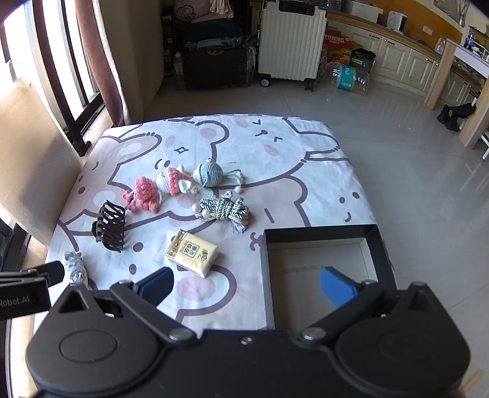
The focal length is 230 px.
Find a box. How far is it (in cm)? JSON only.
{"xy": [298, 253], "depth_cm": 37.0}
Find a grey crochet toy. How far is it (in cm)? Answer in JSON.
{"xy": [207, 174], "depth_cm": 41.7}
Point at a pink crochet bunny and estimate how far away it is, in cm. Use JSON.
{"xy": [146, 192], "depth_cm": 39.4}
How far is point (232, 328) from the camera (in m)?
0.300
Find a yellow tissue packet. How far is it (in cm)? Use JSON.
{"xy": [191, 252], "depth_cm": 34.0}
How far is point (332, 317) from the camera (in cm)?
6.1
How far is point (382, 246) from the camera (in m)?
0.314
